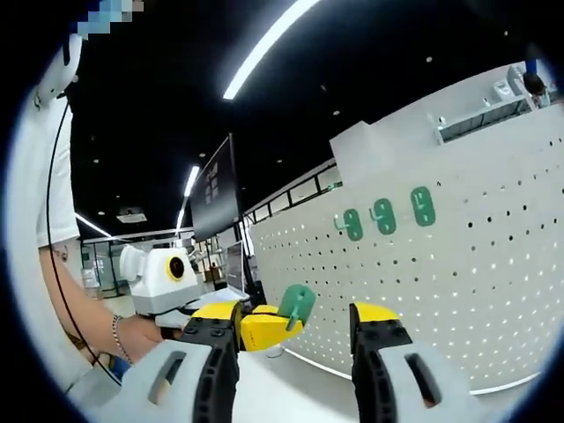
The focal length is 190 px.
which one is more distant the dark monitor at (214, 189) or the spot at (370, 156)
[a] the dark monitor at (214, 189)
[b] the spot at (370, 156)
b
By how much does the camera's distance to the spot at (266, 203) exceed its distance to the spot at (238, 76)?
[a] 3.9 metres
[b] 2.4 metres
a
In this picture, how far from the camera is the spot at (171, 225)?
[a] 2.6 metres
[b] 5.2 metres
[c] 10.1 metres
b
Distance from camera to the spot at (406, 155): does it exceed 1 metre?
[a] No
[b] Yes
b
what is distance between the dark monitor at (214, 189) and the spot at (447, 278)
[a] 1.6 metres
[b] 0.4 metres
[c] 3.0 metres
[d] 0.8 metres
d
